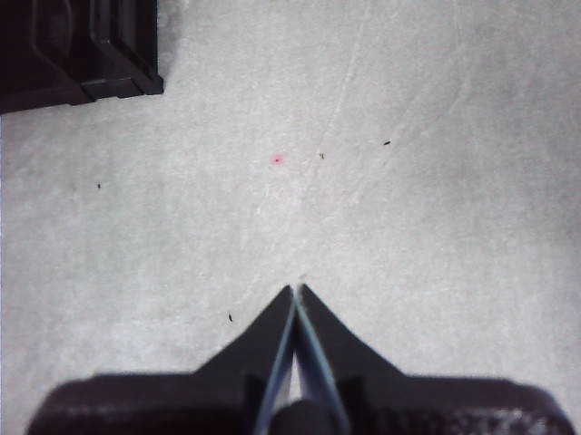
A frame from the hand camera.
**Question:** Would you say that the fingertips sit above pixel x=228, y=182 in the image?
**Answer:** no

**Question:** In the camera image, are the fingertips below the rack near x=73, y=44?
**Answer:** yes

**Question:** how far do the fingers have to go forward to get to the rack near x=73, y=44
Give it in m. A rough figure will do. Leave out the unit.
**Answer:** 0.29

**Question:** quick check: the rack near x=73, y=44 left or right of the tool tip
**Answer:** left

